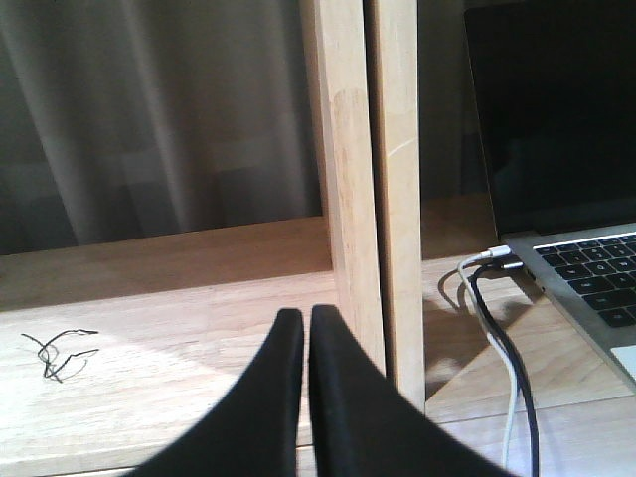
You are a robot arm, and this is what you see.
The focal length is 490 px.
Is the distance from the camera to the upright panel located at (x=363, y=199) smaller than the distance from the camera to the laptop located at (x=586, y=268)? yes
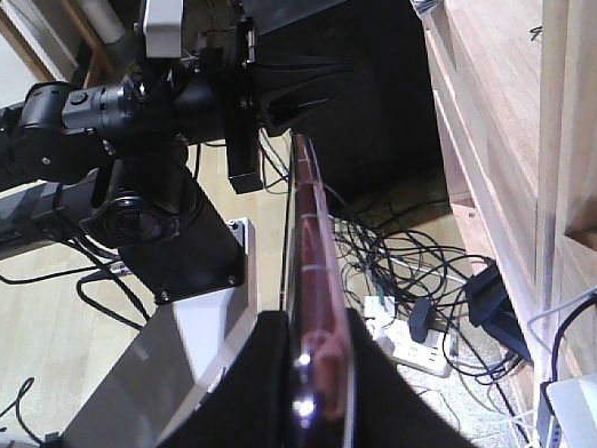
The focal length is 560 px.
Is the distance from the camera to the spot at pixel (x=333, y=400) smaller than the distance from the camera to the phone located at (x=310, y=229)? yes
